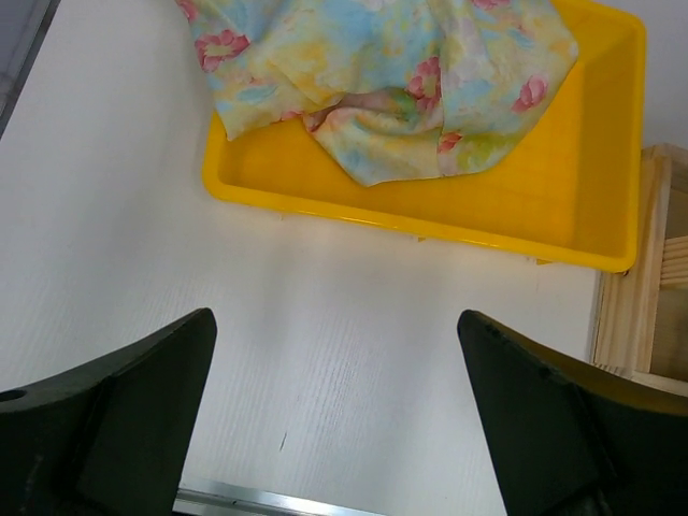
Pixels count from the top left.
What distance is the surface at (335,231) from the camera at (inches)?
14.8 inches
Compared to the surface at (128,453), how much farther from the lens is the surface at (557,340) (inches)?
12.8 inches
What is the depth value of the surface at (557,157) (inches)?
17.0 inches
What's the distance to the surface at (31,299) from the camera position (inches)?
12.6 inches
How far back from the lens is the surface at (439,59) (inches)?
12.3 inches
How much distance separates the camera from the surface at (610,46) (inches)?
16.5 inches
